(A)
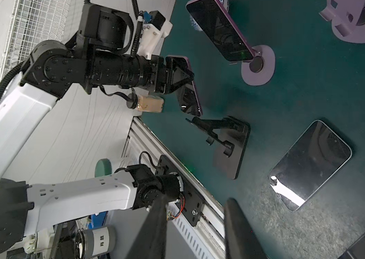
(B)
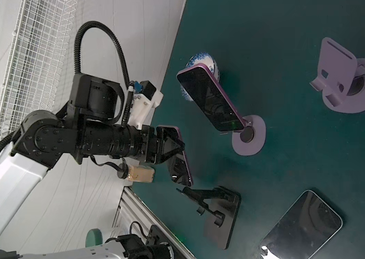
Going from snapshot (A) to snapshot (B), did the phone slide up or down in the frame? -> down
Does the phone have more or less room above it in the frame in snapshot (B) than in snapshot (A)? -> more
